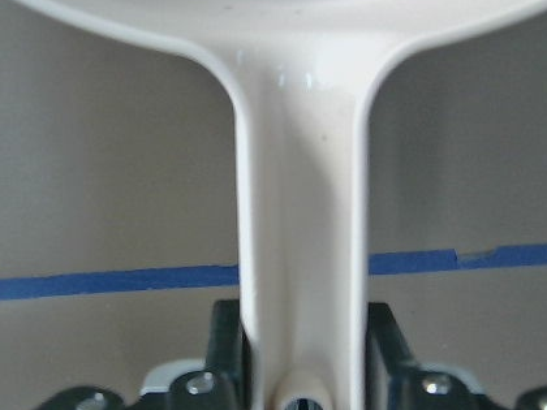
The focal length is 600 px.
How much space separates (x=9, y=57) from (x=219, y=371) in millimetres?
149

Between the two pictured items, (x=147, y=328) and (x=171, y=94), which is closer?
(x=171, y=94)

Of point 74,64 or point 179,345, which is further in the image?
point 179,345

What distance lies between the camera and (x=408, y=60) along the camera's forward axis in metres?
0.213

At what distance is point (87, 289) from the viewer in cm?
23.4

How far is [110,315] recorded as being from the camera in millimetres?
238

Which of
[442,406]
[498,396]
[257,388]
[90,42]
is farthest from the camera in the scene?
[498,396]

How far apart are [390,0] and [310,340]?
103mm

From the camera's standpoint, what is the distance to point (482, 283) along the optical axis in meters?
0.242

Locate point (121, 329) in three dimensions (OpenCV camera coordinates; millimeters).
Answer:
(-61, 50, 240)

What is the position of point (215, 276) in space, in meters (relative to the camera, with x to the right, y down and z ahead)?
(-0.023, 0.028, 0.235)

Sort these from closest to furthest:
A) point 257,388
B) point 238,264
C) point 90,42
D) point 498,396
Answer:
point 257,388 → point 90,42 → point 238,264 → point 498,396

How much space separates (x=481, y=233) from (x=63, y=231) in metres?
0.160

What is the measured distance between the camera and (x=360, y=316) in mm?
141

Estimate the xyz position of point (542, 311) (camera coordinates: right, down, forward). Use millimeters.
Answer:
(109, 43, 248)

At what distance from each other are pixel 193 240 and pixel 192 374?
123 millimetres

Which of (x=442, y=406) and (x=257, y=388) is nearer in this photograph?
(x=442, y=406)

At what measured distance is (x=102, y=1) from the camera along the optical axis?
6.31 inches

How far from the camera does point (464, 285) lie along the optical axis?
242 mm

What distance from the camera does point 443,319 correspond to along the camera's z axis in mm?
247

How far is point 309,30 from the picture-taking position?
0.155 meters

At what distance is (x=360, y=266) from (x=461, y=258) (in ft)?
0.360

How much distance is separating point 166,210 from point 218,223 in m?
0.020
